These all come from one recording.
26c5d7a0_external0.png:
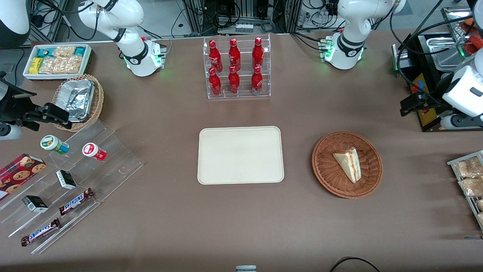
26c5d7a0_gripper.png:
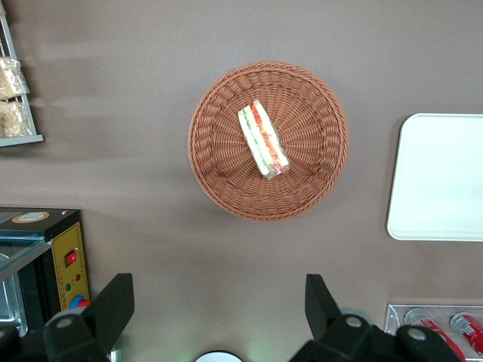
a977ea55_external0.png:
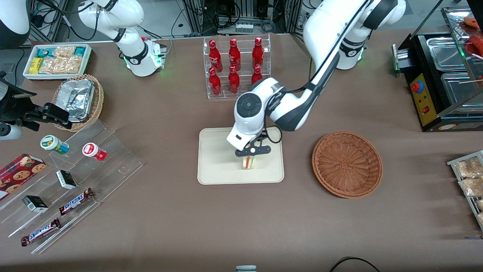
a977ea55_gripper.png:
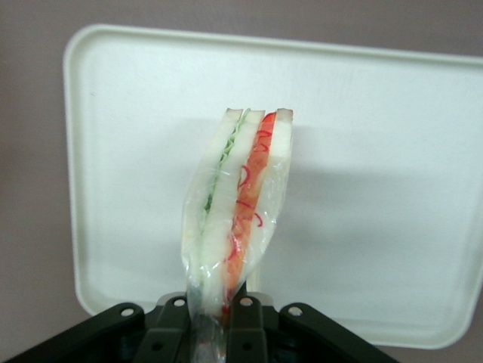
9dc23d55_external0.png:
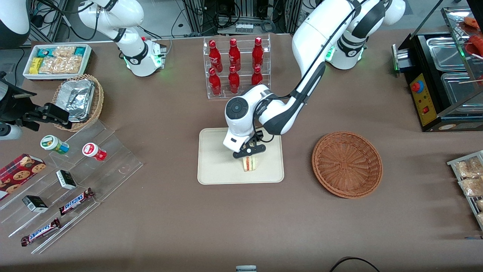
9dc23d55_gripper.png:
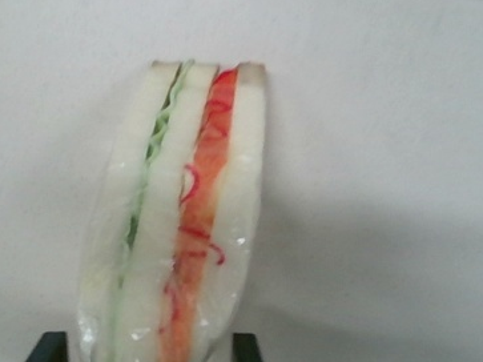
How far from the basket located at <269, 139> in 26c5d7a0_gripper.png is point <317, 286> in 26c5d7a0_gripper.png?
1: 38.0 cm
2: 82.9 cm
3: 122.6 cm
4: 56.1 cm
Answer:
1
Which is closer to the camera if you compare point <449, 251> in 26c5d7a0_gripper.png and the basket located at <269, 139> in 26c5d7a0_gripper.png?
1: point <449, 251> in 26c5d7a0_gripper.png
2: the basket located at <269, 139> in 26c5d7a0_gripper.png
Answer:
2
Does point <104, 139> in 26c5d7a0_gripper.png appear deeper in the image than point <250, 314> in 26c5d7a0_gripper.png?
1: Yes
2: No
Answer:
2
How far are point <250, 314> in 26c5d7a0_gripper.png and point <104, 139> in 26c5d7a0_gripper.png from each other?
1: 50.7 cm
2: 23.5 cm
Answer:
1
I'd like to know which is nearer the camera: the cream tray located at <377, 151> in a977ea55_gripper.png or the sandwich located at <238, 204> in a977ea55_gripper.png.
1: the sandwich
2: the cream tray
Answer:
1
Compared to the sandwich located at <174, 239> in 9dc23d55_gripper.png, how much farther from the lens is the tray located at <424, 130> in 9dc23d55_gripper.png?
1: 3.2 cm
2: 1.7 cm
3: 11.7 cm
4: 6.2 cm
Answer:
4
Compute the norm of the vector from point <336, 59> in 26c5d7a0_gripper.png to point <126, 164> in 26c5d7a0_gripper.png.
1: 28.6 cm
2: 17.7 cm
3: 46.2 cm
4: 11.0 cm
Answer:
3
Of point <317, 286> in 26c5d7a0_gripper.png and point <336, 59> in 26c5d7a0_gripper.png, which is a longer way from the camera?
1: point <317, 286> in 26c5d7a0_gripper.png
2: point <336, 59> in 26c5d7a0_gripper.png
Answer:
2
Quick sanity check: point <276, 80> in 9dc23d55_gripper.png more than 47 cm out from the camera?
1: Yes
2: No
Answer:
2
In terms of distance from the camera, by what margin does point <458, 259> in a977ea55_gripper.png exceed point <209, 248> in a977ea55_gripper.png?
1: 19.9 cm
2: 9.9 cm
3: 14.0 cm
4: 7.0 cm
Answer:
3
